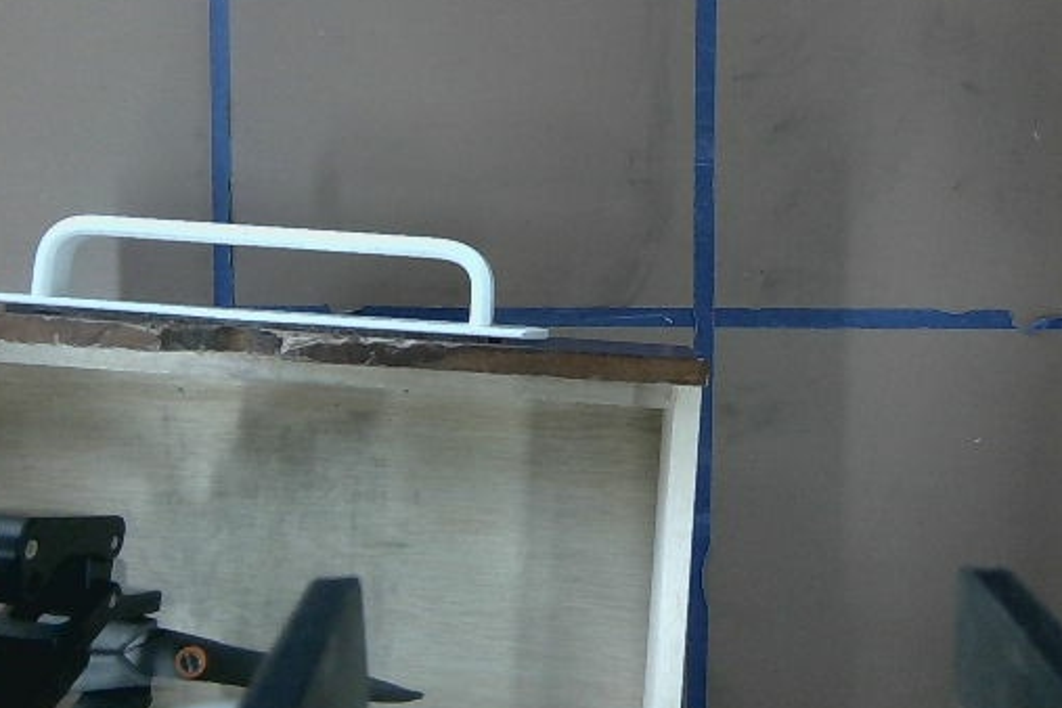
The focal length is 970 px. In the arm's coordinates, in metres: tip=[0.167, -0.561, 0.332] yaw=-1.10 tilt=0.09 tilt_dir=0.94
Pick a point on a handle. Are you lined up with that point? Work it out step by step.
Handle: at (53, 267)
Going straight down, the gripper lands at: (637, 396)
Offset right in the image ~ -0.221 m
Offset up in the image ~ 0.047 m
Image right, in the arm's axes = (cos(yaw), sin(yaw)) = (cos(-1.10), sin(-1.10)) = (0.454, -0.891)
Image up, in the arm's axes = (-sin(yaw), cos(yaw)) = (0.891, 0.454)
Move = offset right * image right + offset up * image up = -0.221 * (0.454, -0.891) + 0.047 * (0.891, 0.454) = (-0.058, 0.218) m
New position = tip + move = (0.167, -0.561) + (-0.058, 0.218) = (0.109, -0.343) m
Distance to move = sqrt((-0.058)**2 + 0.218**2) = 0.226 m
Lined up (within 0.02 m)? 0.226 >= 0.02, so no
